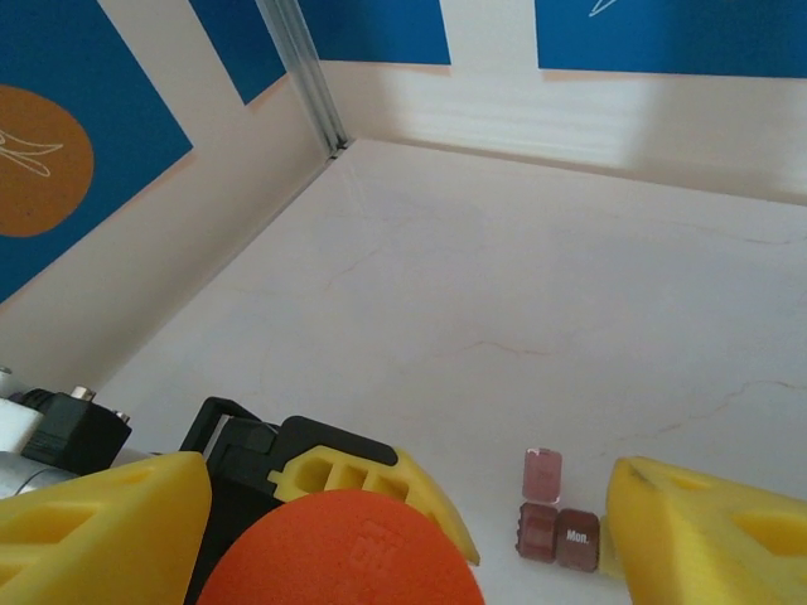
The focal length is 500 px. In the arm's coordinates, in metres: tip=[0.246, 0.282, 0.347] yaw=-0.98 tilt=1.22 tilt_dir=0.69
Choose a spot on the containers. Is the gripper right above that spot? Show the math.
Containers: pixel (557, 536)
Spot straight below the gripper: below the picture
Error right in the picture ~ 0.035 m
Error up in the picture ~ 0.079 m
Picture right, in the arm's axes = (cos(yaw), sin(yaw)) = (cos(-0.98), sin(-0.98)) = (0.557, -0.830)
Picture up, in the arm's axes = (-sin(yaw), cos(yaw)) = (0.830, 0.557)
Move = error right * picture right + error up * picture up = 0.035 * (0.557, -0.830) + 0.079 * (0.830, 0.557) = (0.085, 0.015) m
Goal = tip + move = (0.246, 0.282) + (0.085, 0.015) = (0.331, 0.297) m
Length of the move = sqrt(0.085**2 + 0.015**2) = 0.086 m
Lined up (within 0.02 m)? 0.086 >= 0.02, so no
